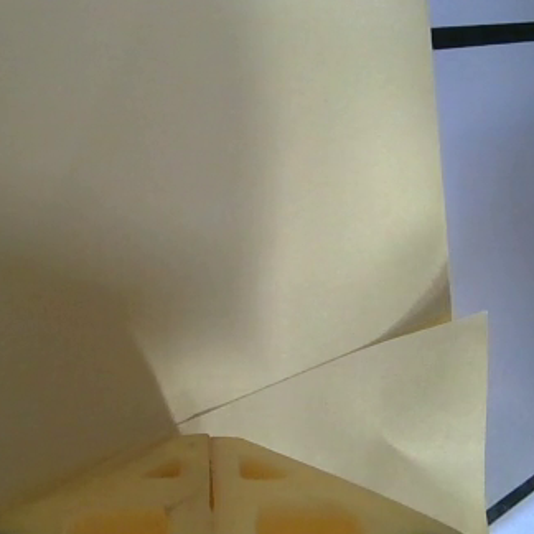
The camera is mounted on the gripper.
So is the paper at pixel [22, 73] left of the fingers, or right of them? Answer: left
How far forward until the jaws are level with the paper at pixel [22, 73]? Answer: about 0.9 centimeters
